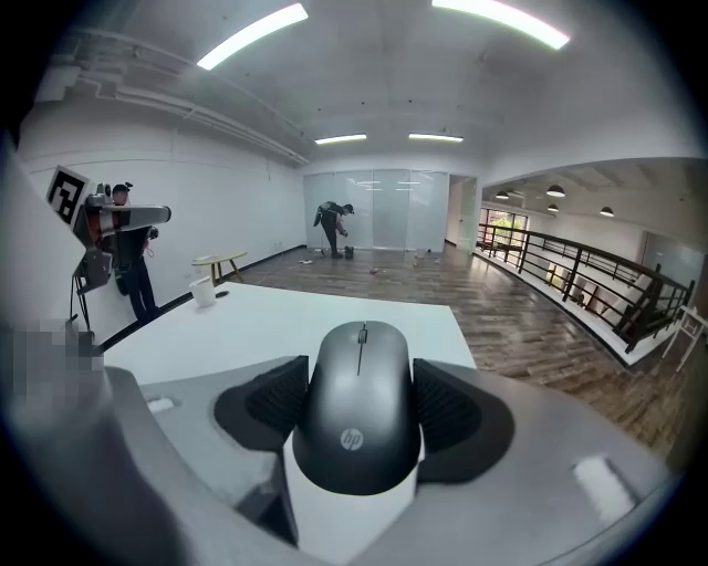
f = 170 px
Input: the point at column 468, row 145 or the point at column 476, row 280 nearer to camera
Output: the point at column 476, row 280
Input: the point at column 378, row 208 or the point at column 269, row 171 nearer to camera
Output: the point at column 269, row 171
Input: Find the depth of the point at column 320, row 224.
Output: 4.49 m
Input: What is the Euclidean distance between the point at column 394, row 210 and the point at column 485, row 205?
Output: 3.21 m
Input: Along the viewing direction, how far away is the point at column 485, row 205?
Output: 4.39 m
Input: Please tell me the depth of the point at column 394, row 210 as seen from the camera.
Output: 4.04 m
